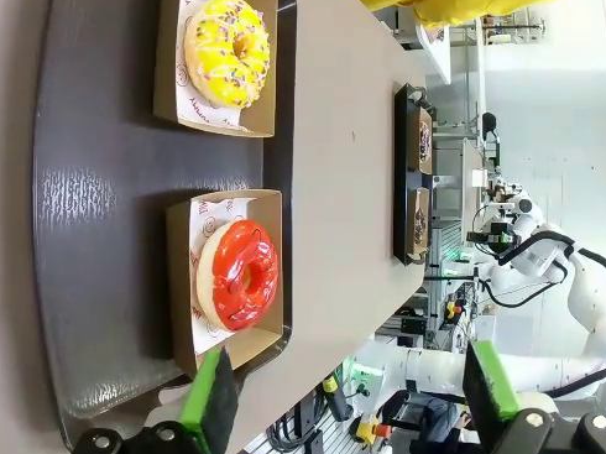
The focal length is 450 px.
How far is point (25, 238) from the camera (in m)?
0.206
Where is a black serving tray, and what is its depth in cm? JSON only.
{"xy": [113, 165], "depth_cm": 27.1}
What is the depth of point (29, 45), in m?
0.196
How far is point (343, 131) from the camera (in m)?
0.651
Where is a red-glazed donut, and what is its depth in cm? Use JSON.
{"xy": [239, 264], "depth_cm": 35.2}
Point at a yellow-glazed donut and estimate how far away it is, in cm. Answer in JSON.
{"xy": [225, 43], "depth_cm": 31.5}
